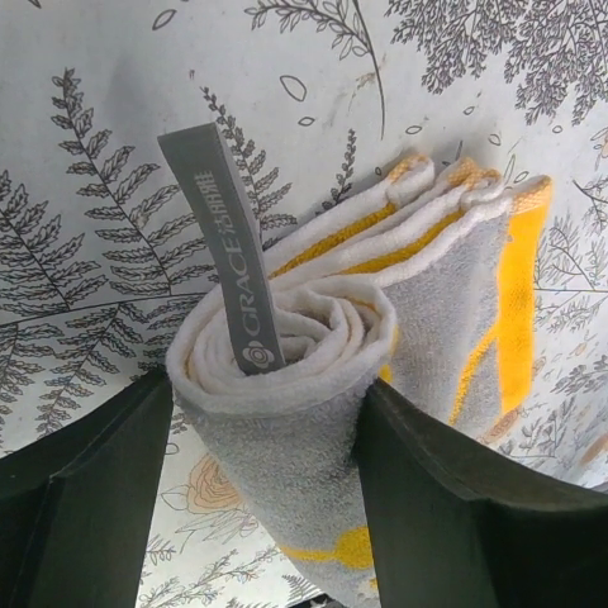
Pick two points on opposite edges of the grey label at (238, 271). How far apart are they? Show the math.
Physical size ≈ 5.5 cm
Endpoints: (188, 128), (273, 370)
Size in the image = √((273 − 188)² + (370 − 128)²) = 256 px
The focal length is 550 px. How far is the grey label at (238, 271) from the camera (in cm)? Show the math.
Distance = focal length × physical size ÷ size in the image = 550 × 5.5 ÷ 256 = 11.8 cm
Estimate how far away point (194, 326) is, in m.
0.137
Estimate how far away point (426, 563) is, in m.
0.081
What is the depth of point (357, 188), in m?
0.151
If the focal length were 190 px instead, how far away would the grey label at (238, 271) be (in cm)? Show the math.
Distance = focal length × physical size ÷ size in the image = 190 × 5.5 ÷ 256 = 4.1 cm
